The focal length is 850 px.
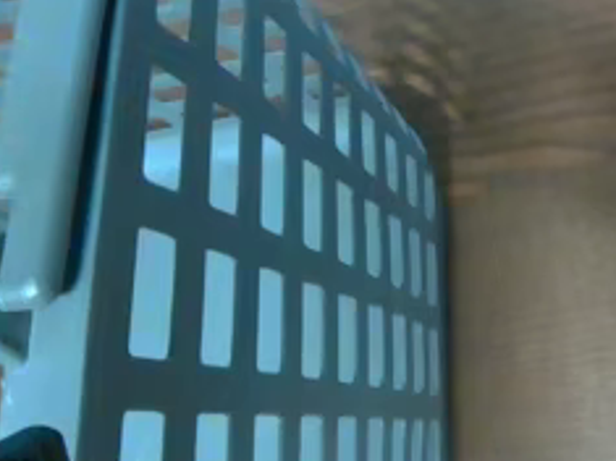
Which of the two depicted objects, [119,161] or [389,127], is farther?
[389,127]

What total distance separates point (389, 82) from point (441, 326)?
143 mm

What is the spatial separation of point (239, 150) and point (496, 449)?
0.219 metres

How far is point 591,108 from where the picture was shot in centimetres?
38.3

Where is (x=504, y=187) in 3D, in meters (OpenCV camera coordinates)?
(0.093, -0.020, 0.397)

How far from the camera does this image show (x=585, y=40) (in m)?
0.391

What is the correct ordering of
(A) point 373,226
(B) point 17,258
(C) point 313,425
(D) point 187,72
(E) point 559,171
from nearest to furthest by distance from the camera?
(B) point 17,258 → (D) point 187,72 → (C) point 313,425 → (A) point 373,226 → (E) point 559,171

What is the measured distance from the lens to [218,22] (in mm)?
220

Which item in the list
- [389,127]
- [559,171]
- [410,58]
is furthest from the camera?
[410,58]

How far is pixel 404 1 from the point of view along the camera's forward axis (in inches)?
17.70

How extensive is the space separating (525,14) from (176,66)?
0.265m

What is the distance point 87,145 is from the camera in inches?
5.78

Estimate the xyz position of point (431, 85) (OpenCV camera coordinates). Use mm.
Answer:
(63, -74, 430)

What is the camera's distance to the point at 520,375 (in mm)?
374

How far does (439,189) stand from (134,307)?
247 millimetres

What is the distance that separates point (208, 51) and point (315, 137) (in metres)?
0.059

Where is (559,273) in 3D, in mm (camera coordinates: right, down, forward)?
(113, 20, 374)

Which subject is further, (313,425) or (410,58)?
(410,58)

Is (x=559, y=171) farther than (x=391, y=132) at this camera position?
Yes

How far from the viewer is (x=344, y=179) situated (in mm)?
277

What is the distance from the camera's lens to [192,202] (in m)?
0.196

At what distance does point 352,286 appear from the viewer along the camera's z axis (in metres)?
0.270

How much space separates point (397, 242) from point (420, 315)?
35 millimetres
